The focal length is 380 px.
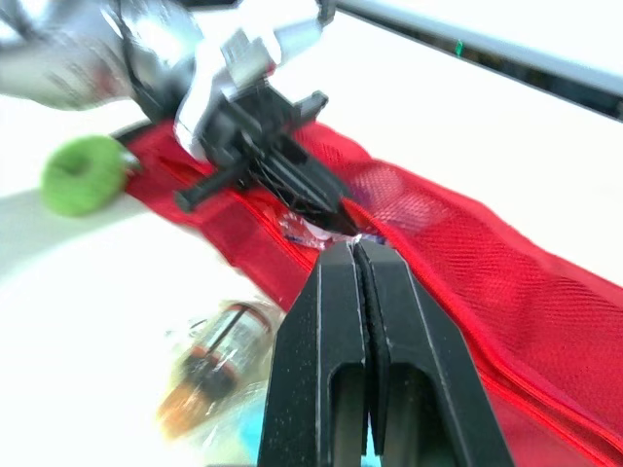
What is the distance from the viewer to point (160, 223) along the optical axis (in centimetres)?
27.3

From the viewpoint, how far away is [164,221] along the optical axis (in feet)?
0.903

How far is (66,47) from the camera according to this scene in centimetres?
20.6

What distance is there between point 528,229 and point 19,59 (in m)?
0.359

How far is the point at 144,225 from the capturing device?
0.271m

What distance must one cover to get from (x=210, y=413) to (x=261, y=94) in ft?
0.551

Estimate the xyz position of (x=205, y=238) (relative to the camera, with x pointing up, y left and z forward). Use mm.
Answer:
(-4, 75, 266)

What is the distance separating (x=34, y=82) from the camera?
207mm

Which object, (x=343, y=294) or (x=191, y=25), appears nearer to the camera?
(x=343, y=294)

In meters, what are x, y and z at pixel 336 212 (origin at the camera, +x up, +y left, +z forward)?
(0.013, -0.013, 0.229)

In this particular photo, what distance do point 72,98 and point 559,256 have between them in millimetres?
347

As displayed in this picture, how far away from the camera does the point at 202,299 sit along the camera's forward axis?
0.755ft

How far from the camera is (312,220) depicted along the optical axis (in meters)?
0.244

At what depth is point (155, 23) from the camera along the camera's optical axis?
0.222 meters

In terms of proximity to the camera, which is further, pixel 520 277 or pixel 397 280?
pixel 520 277

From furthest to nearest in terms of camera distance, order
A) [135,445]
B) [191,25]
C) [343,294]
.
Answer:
[191,25]
[135,445]
[343,294]

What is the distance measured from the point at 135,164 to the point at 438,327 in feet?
0.890

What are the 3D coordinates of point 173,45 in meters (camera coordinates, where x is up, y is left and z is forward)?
(0.111, 0.083, 0.224)

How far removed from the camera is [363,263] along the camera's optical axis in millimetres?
79

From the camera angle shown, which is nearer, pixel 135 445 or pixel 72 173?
pixel 135 445

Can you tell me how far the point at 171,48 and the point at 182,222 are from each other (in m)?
0.110

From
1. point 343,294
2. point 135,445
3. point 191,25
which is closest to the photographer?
point 343,294
